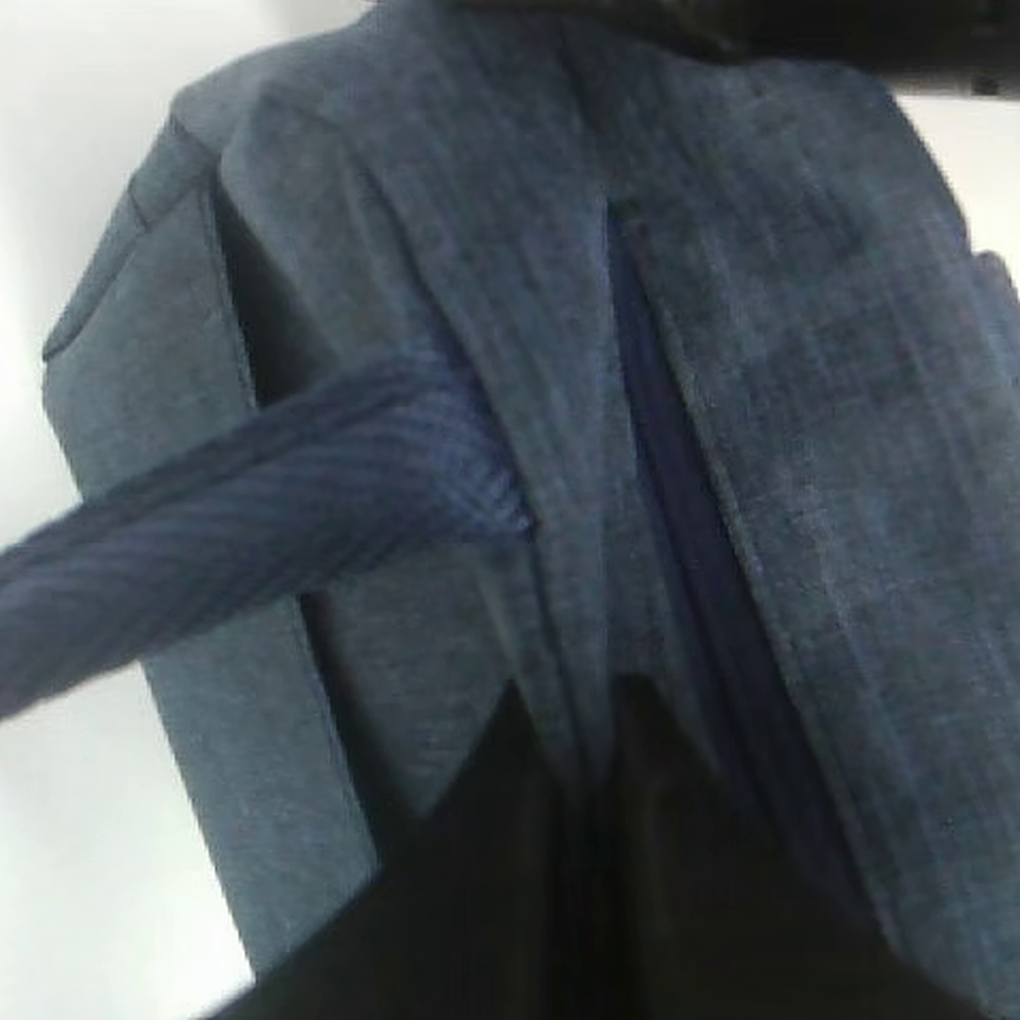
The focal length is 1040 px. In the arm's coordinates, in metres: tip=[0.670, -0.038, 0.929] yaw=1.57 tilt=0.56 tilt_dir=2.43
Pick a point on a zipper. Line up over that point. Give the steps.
Zipper: at (680, 533)
Where the gripper would land: (343, 625)
Gap right in the picture ≈ 0.005 m
Gap up in the picture ≈ 0.025 m
Picture right, in the arm's axes = (cos(yaw), sin(yaw)) = (cos(1.57), sin(1.57)) = (0.001, 1.000)
Picture up, in the arm's axes = (-sin(yaw), cos(yaw)) = (-1.000, 0.001)
Move = gap right × picture right + gap up × picture up = 0.005 × (0.001, 1.000) + 0.025 × (-1.000, 0.001) = (-0.025, 0.005) m
Target = tip + move = (0.670, -0.038) + (-0.025, 0.005) = (0.645, -0.033) m
Length of the move = √((-0.025)² + 0.005²) = 0.025 m
Already lined up (within 0.02 m)? 0.025 ≥ 0.02, so no
